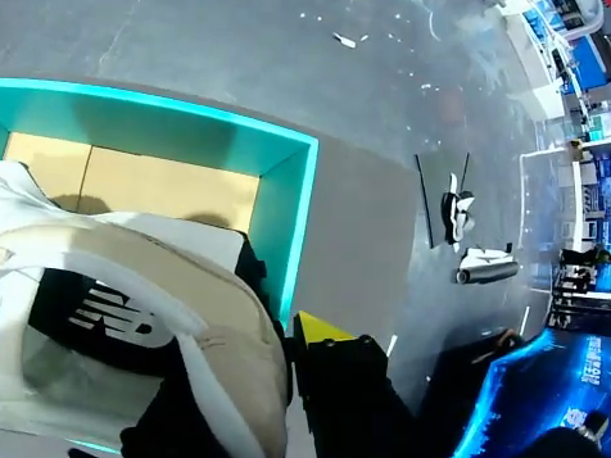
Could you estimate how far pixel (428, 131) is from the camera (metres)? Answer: 1.593
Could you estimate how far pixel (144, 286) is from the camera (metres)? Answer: 0.064
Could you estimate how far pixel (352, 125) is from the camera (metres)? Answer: 1.323
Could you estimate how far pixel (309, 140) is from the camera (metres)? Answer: 0.201
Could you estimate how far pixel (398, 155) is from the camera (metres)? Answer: 1.463
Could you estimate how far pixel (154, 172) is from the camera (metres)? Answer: 0.267
